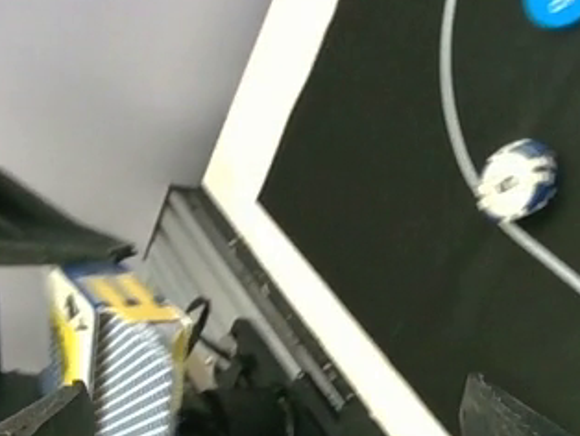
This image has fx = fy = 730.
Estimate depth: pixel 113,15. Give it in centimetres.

63.1 cm

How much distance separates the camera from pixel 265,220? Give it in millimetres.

607 mm

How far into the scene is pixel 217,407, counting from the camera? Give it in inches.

20.1 in

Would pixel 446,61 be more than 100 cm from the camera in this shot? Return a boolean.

false

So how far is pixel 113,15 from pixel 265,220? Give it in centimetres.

21.4 cm

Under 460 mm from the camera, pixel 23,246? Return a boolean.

true

